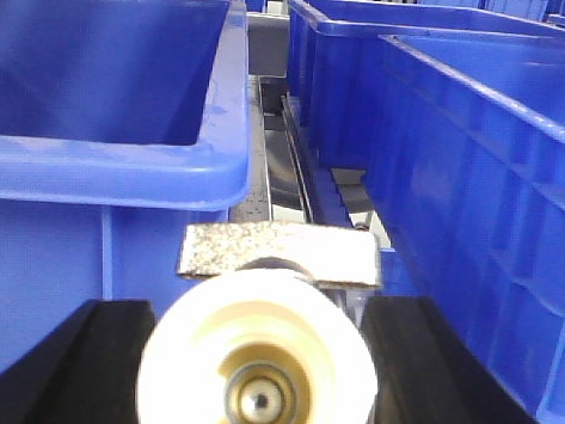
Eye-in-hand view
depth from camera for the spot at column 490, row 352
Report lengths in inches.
Approximately 13.3in.
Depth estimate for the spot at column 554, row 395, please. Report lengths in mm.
Somewhere near 295mm.
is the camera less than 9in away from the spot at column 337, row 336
yes
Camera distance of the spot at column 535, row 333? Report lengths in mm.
The camera is 301mm from the spot at column 535, row 333.
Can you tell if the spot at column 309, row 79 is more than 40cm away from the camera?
yes
